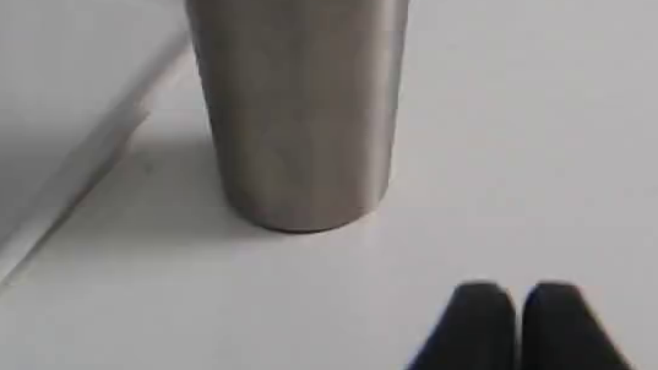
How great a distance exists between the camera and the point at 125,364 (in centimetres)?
37.4

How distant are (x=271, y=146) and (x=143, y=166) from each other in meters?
0.08

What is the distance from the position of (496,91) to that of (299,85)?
145 mm

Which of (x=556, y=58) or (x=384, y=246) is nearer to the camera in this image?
(x=384, y=246)

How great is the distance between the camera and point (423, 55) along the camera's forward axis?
0.52m

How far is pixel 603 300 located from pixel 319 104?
120 millimetres

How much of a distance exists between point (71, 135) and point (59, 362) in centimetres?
12.1

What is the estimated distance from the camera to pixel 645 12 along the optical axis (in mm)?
547

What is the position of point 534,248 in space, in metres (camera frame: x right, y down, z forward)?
(0.075, 0.024, 0.409)

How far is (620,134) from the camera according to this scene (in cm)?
46.4

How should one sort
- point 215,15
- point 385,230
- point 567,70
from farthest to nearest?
1. point 567,70
2. point 385,230
3. point 215,15

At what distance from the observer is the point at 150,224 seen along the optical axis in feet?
1.40

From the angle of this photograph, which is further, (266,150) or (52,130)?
(52,130)

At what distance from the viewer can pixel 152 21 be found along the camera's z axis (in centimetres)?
54.0

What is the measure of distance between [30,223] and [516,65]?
0.22 m

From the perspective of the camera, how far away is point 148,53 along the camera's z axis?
1.701 feet

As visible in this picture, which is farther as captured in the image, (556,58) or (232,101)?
(556,58)

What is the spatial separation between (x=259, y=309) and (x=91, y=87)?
15.6 centimetres

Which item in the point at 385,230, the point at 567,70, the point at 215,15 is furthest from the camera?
the point at 567,70

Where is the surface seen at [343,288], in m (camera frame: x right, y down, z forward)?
(0.005, 0.036, 0.396)

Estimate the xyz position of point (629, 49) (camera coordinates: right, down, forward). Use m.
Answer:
(0.143, -0.064, 0.519)

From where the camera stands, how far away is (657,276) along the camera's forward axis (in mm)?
395

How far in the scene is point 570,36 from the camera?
20.86 inches
